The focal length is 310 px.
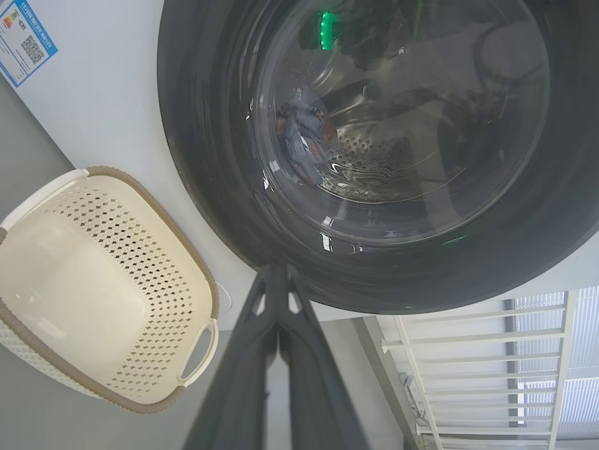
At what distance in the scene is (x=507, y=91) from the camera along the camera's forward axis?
299 millimetres

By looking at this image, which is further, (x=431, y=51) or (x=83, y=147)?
(x=83, y=147)

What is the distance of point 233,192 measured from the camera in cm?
36.5

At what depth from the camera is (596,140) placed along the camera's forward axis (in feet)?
0.868

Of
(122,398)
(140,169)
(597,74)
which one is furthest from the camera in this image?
(140,169)

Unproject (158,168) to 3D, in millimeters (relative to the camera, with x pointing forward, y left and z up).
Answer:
(413, 197, 78)

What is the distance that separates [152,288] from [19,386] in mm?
215

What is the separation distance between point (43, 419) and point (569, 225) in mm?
639

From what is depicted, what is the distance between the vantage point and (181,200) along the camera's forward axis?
44.0cm

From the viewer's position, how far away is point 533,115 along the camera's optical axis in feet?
0.957

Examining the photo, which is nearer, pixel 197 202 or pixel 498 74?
pixel 498 74

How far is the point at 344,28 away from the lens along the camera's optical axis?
31.4 centimetres

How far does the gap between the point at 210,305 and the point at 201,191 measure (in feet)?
0.711

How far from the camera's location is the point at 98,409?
1.358 feet

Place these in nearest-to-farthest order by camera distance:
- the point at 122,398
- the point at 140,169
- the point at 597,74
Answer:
the point at 597,74 → the point at 122,398 → the point at 140,169

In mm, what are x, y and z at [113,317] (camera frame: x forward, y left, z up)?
(484, 305, -153)

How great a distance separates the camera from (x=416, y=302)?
15.41 inches

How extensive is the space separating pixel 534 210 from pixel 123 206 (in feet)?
1.684

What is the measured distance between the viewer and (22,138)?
404 mm

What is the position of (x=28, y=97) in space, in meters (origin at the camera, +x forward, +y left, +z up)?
(0.393, 0.384, 0.181)

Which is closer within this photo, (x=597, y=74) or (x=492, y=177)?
(x=597, y=74)

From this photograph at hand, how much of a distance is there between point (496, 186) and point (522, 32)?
0.491 ft

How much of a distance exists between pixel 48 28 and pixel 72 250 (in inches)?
11.97
